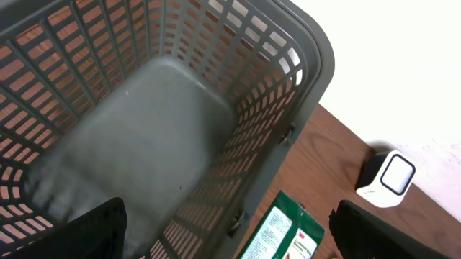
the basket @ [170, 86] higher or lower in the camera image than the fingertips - Higher.
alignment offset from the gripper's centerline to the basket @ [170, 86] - Left: 130 mm and down: 62 mm.
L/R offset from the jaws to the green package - Right: 113 mm.
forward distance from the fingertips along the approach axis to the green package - 265 mm.
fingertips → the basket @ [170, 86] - 433 mm.
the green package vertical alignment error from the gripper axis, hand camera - Down: 340 mm.
